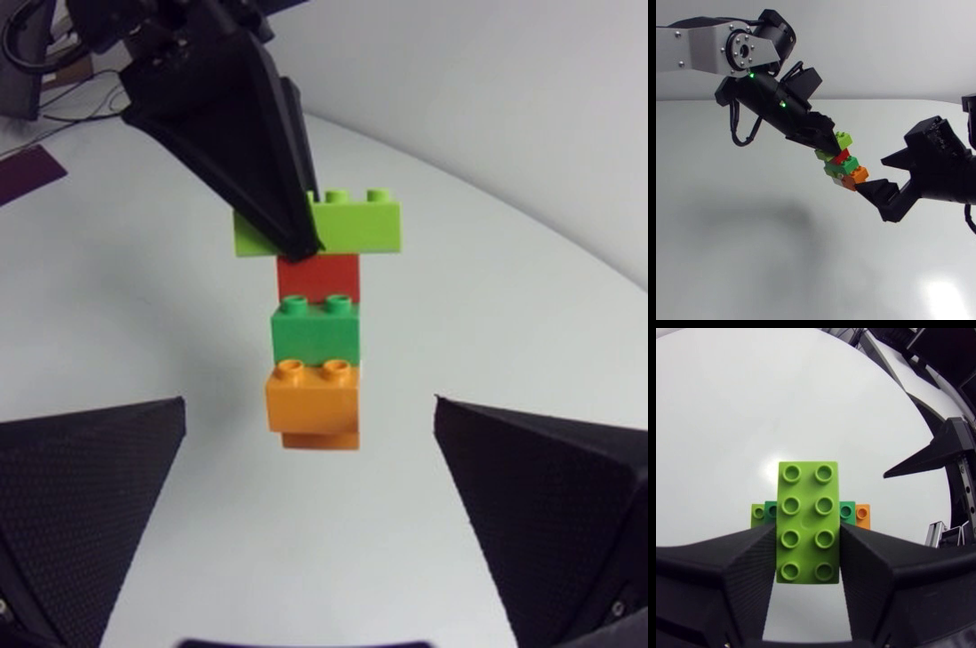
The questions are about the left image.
* **the orange brick near (x=314, y=400) camera range:** 13 cm
* **distance between the spot at pixel (x=205, y=89) and the red brick near (x=321, y=279):** 8 cm
* **the green brick near (x=321, y=332) depth (from camera):** 14 cm
